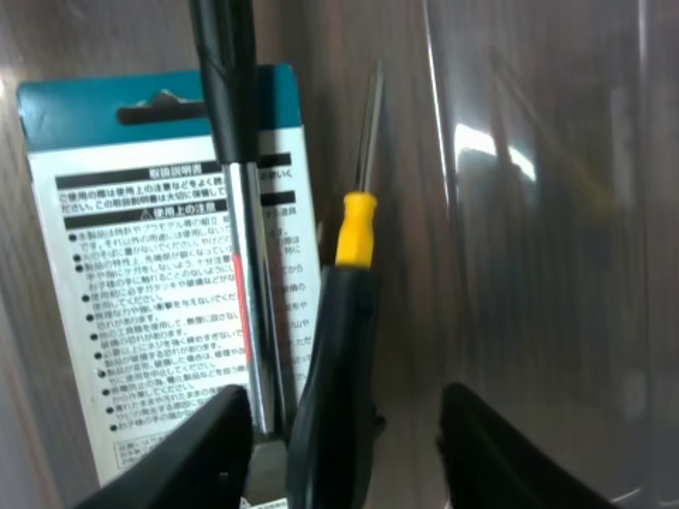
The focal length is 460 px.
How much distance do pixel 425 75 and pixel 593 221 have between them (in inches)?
3.65

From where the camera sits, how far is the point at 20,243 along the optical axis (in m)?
0.149

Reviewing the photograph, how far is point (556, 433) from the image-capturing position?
203 millimetres

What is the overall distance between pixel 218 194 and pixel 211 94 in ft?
0.091

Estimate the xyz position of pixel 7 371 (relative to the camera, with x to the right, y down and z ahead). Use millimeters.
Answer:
(-113, 40, 154)

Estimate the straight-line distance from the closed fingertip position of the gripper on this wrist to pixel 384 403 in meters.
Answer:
0.094

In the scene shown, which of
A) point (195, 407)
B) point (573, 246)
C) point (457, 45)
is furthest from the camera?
point (573, 246)

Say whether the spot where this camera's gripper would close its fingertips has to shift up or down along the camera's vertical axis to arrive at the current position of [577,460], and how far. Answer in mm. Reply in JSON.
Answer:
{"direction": "down", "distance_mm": 59}

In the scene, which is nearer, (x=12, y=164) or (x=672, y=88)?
(x=12, y=164)

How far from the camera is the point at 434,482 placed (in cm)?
19.4

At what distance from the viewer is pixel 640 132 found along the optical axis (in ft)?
0.611

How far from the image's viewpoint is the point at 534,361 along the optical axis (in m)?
0.194

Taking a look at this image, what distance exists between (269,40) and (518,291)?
0.134 metres

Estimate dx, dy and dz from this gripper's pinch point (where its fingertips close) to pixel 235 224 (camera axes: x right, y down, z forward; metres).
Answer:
(-0.029, -0.043, 0.036)

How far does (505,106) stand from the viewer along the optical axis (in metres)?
0.173

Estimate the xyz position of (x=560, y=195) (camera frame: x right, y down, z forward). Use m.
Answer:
(0.089, -0.024, 0.184)

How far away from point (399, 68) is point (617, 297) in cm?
13.5

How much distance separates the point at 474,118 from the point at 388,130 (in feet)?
0.112

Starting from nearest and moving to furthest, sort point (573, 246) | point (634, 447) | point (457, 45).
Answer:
1. point (457, 45)
2. point (573, 246)
3. point (634, 447)

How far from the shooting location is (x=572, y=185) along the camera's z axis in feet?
0.605

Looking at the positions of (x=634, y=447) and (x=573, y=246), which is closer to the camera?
(x=573, y=246)

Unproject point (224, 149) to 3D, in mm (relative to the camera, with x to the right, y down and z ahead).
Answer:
(-31, -28, 123)

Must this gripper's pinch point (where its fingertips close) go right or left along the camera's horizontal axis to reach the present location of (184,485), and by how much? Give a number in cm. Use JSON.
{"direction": "left", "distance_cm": 2.0}

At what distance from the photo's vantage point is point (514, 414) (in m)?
0.196

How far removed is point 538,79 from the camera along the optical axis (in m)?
0.174
